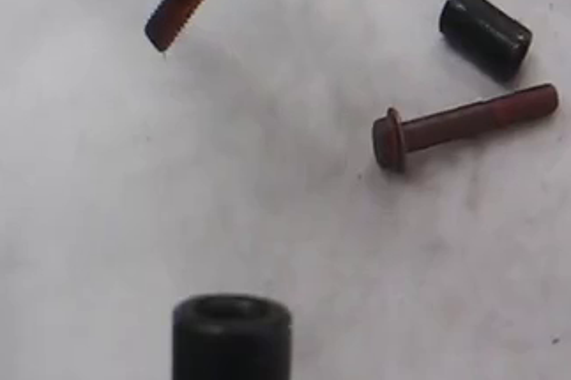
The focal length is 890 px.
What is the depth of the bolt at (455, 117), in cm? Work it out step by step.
Actual size ≈ 6.3 cm
Edge pixels: (375, 148), (537, 86)
Size in pixels = √((537 - 375)² + (148 - 86)²) = 173 px
Depth = focal length × actual size / size in pixels = 890 × 6.3 / 173 = 32.4 cm
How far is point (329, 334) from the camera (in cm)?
30.4
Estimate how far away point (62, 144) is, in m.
0.356
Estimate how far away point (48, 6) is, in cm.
38.8
